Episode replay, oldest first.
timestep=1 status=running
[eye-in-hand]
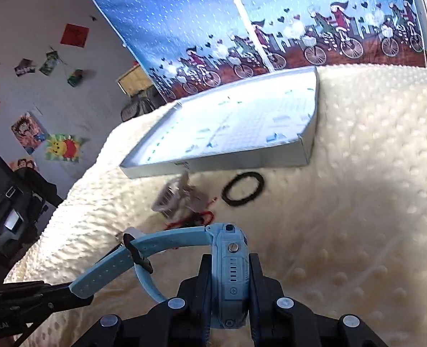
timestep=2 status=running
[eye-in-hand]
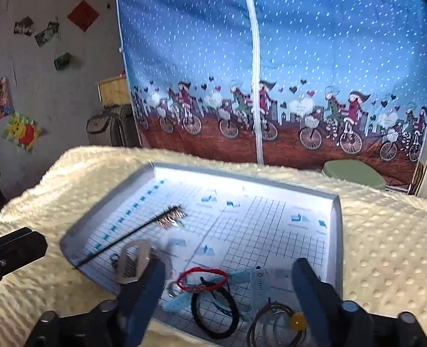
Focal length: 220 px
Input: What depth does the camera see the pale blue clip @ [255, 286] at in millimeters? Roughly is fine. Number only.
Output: 177
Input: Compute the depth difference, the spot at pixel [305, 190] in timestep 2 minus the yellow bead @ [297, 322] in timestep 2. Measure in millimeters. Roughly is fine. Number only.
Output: 162
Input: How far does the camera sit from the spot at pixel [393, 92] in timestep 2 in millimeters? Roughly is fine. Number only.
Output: 597
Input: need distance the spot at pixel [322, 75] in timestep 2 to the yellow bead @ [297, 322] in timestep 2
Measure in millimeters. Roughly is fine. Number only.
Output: 821
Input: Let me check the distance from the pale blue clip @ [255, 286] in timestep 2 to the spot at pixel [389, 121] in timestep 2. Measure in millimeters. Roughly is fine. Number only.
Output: 882
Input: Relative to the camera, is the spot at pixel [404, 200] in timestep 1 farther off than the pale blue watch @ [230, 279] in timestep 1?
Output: yes
